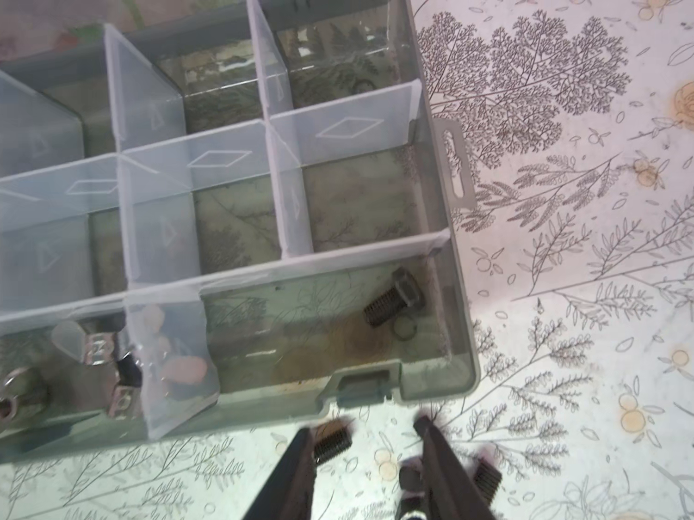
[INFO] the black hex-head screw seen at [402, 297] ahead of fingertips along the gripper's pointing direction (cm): 8.5
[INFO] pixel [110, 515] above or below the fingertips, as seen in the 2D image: below
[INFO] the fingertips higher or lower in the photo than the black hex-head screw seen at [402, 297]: lower
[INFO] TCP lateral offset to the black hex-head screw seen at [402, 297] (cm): right 2.1
